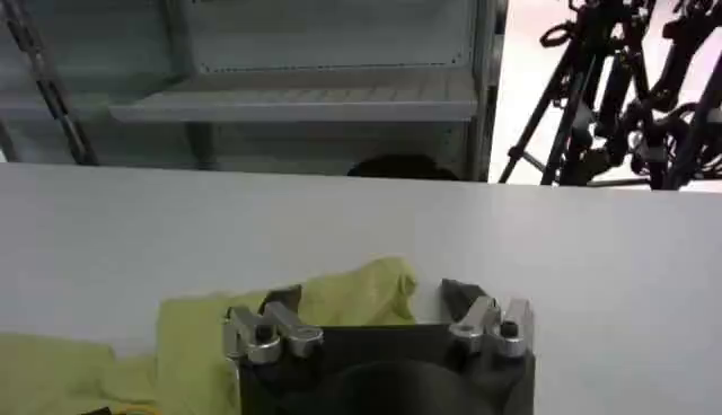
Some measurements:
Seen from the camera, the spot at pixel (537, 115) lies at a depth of 100.7 cm.
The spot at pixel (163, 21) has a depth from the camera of 112.1 cm.
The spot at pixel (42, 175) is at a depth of 41.8 cm.
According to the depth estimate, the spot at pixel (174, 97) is 99.8 cm from the camera.
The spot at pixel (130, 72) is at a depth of 105.4 cm.
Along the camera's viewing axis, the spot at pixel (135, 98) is 103.5 cm out.
